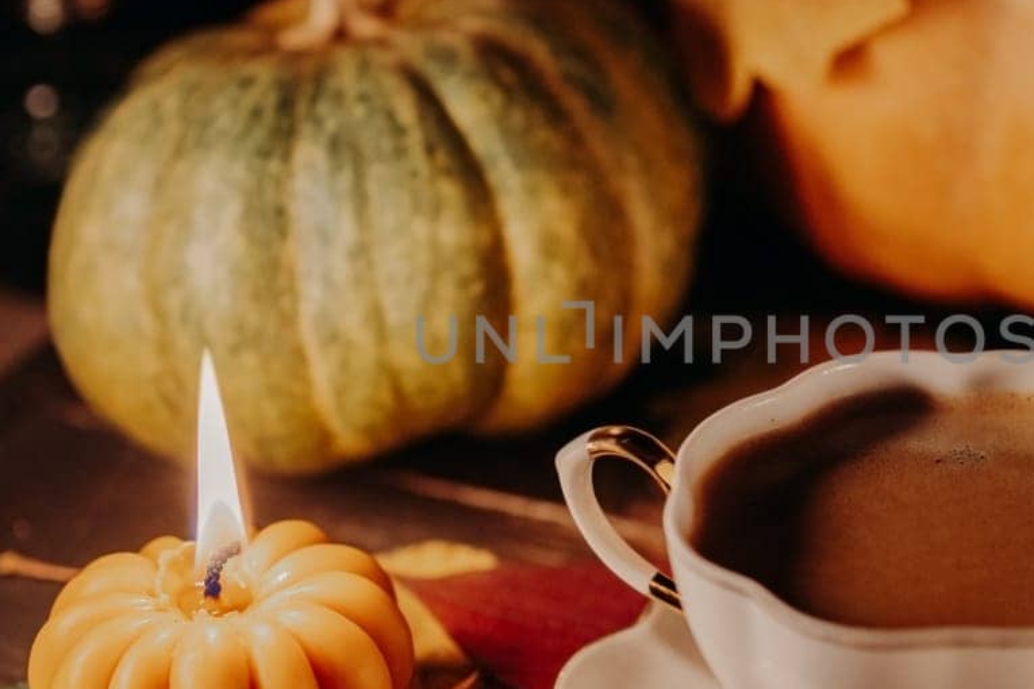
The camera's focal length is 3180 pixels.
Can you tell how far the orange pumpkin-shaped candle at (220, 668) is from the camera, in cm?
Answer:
I'd say 65.3 centimeters.
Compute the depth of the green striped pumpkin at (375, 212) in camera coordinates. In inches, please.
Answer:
Looks like 30.3 inches.
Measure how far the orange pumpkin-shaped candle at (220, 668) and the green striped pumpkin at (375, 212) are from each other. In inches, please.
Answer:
~6.0 inches
